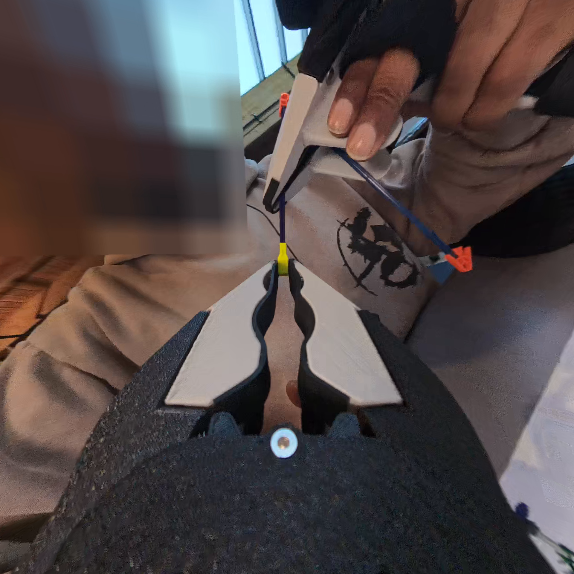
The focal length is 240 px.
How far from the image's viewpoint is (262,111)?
4189 millimetres

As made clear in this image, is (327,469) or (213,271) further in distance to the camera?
(213,271)

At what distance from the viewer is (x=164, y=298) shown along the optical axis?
272mm

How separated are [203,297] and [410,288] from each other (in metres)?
0.252

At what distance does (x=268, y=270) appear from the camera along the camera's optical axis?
12.1cm

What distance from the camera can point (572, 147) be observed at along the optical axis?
18.9 cm

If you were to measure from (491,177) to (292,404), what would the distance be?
0.939ft

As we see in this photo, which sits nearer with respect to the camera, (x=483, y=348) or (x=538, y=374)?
(x=538, y=374)

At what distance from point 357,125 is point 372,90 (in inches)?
0.58

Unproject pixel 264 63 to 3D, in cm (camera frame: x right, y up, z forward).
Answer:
(-39.2, 393.0, 424.1)

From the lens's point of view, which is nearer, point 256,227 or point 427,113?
point 427,113

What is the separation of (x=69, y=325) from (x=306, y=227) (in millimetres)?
288

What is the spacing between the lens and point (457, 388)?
192 millimetres

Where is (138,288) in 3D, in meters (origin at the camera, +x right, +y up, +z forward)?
(-0.170, -0.001, 0.275)

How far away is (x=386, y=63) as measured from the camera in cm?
10.5

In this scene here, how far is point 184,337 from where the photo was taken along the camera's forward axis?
0.271 feet

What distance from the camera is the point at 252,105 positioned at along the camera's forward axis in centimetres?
418.8

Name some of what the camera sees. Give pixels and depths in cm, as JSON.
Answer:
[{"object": "yellow connector", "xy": [282, 257], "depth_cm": 13.9}]
